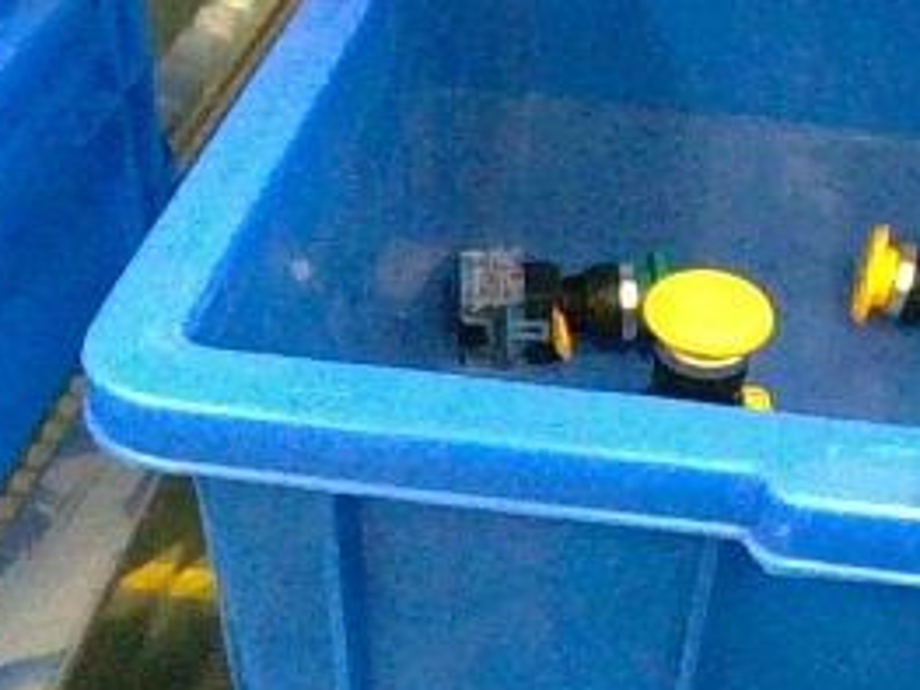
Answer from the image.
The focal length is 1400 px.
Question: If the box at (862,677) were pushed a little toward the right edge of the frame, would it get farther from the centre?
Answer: Yes

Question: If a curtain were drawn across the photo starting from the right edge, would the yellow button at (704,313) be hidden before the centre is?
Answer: Yes

